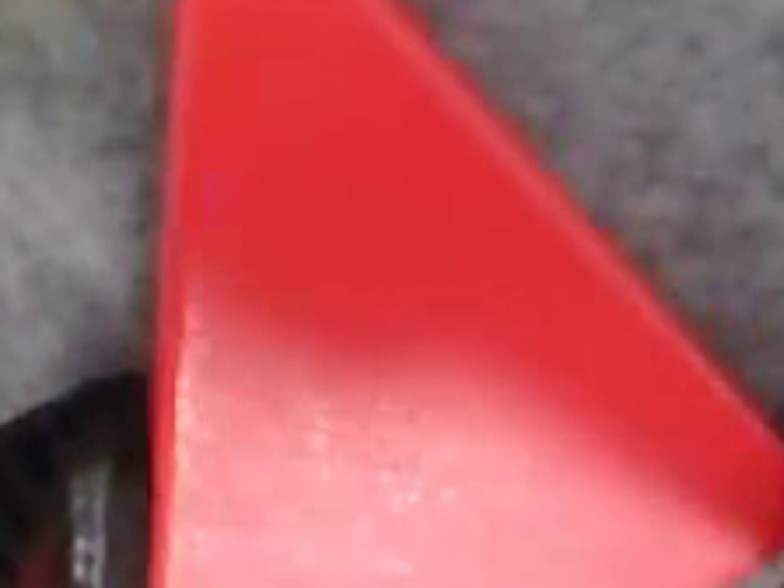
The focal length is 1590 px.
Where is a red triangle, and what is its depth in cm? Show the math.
Position in the image: (379, 421)
Opposite edges: (155, 384), (759, 414)
Apparent span = √((759 − 155)² + (414 − 384)²) = 605 px
Physical span ≈ 4.1 cm
Distance = focal length × physical span / apparent span = 1590 × 4.1 / 605 = 10.8 cm
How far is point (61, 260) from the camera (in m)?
0.109
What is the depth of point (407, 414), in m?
0.107
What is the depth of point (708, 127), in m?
0.103
